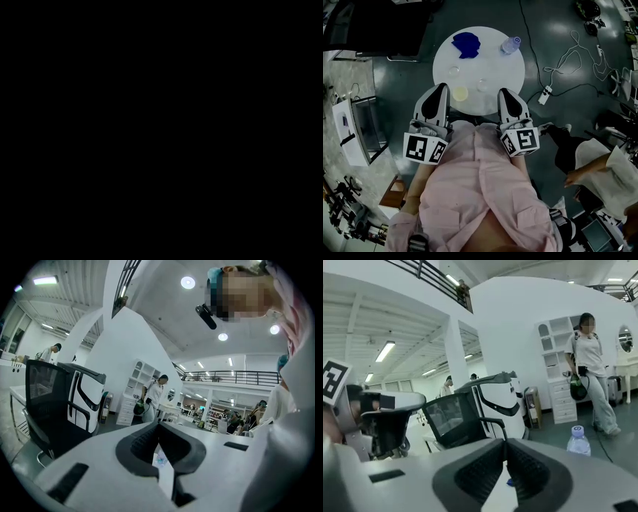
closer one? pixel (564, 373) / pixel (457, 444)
Pixel (457, 444)
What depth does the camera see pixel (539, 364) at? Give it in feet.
6.6 feet
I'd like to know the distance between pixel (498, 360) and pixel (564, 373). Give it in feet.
4.6 feet
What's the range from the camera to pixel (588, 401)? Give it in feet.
5.3 feet
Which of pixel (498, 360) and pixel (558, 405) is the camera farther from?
Pixel (498, 360)
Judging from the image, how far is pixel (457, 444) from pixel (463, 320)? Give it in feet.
7.4 feet
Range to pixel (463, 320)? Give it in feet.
7.2 feet
